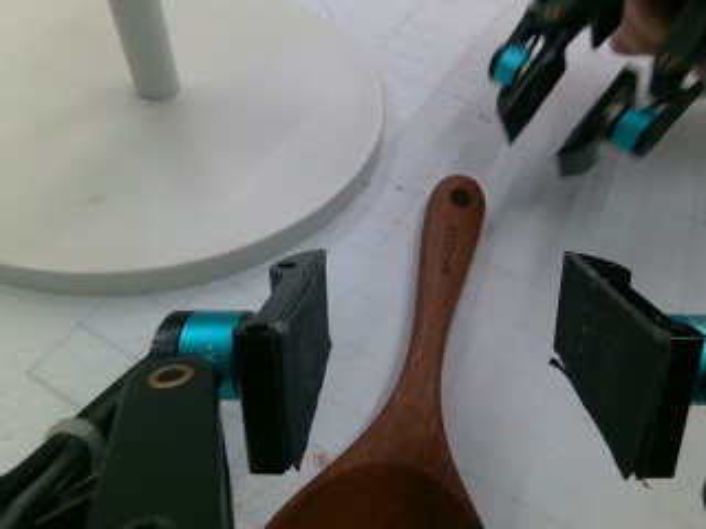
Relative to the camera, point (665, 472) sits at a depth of 7 cm.
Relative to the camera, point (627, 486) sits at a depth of 14 cm.
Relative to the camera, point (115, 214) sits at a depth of 18 cm.
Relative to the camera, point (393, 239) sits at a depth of 20 cm.
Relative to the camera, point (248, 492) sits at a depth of 14 cm.
